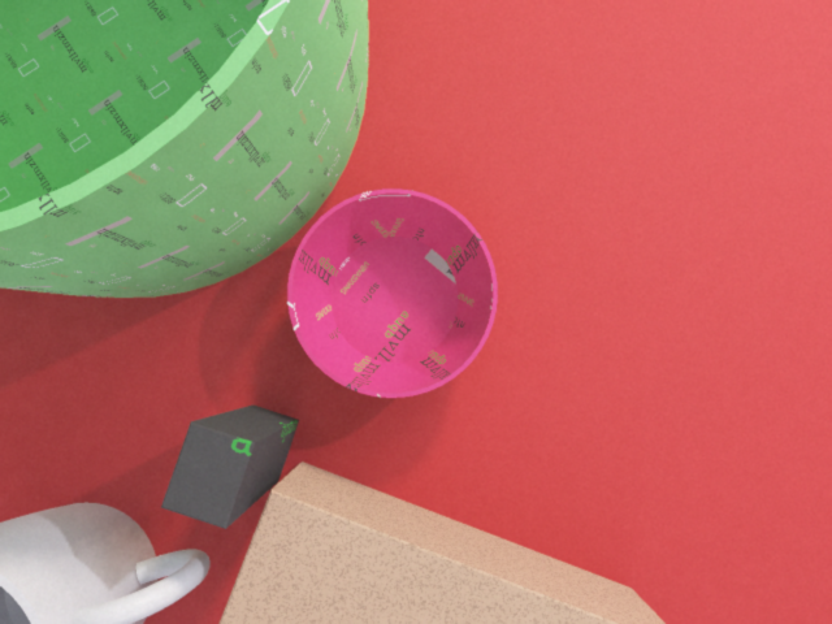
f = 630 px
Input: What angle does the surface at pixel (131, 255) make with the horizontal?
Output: Around 89 degrees
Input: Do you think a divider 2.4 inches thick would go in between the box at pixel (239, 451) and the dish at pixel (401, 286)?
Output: No
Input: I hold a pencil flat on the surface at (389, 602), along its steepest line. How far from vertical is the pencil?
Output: Around 90 degrees
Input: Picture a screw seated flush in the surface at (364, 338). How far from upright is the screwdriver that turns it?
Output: Around 0 degrees
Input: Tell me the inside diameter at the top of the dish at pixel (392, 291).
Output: Around 3.7 inches
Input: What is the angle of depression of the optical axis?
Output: Around 86 degrees
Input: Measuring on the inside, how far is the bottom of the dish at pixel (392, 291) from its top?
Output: Around 1.3 inches
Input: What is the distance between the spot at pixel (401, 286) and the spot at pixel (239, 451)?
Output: Around 5.1 inches
